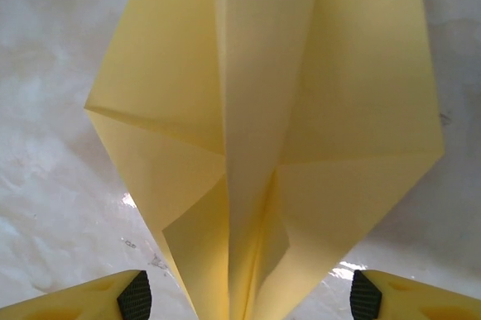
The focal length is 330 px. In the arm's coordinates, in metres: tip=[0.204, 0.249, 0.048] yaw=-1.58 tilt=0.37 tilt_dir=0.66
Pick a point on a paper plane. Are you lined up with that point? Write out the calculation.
Paper plane: pixel (332, 110)
Going straight down, the gripper lands at: (263, 258)
Error right in the image ~ 0.022 m
Error up in the image ~ 0.049 m
Image right, in the arm's axes = (cos(yaw), sin(yaw)) = (cos(-1.58), sin(-1.58)) = (-0.009, -1.000)
Image up, in the arm's axes = (-sin(yaw), cos(yaw)) = (1.000, -0.009)
Move = error right * image right + error up * image up = 0.022 * (-0.009, -1.000) + 0.049 * (1.000, -0.009) = (0.049, -0.022) m
Target = tip + move = (0.204, 0.249) + (0.049, -0.022) = (0.253, 0.227) m
Distance to move = sqrt(0.049**2 + (-0.022)**2) = 0.054 m
Lined up (within 0.02 m)? 0.054 >= 0.02, so no
